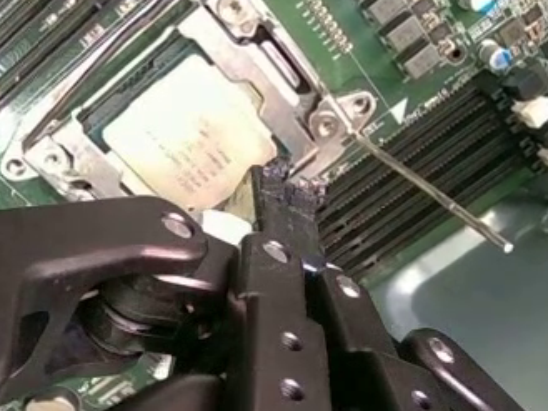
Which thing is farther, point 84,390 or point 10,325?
point 84,390

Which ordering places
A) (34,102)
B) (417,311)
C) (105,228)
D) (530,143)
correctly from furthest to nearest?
(417,311) → (530,143) → (34,102) → (105,228)

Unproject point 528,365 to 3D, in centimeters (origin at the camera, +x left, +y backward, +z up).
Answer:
(-7.3, -19.4, -4.6)

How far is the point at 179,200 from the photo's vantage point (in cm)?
20.6

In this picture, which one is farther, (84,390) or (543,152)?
(84,390)

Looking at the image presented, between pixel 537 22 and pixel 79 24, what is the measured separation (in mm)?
137

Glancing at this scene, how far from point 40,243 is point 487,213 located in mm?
184

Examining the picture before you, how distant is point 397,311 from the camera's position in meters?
0.236

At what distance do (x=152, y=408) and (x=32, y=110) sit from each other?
135 mm

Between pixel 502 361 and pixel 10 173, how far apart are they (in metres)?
0.160

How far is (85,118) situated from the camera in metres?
0.193

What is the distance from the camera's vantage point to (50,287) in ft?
0.298

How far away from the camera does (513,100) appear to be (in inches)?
8.18

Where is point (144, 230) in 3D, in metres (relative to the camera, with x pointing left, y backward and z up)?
(0.022, -0.111, -0.004)

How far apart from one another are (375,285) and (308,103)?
0.251 feet

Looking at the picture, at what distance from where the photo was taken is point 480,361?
203 mm

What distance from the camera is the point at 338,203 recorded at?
22.5cm

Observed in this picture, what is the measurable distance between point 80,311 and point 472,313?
147 millimetres

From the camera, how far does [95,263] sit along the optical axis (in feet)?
0.320

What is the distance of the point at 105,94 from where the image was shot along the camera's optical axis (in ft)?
0.629

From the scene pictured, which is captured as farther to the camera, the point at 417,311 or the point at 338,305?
the point at 417,311

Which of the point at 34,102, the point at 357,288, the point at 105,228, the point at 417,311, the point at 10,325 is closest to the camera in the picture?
the point at 10,325

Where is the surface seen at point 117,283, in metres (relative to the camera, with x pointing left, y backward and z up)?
(0.027, -0.110, -0.013)
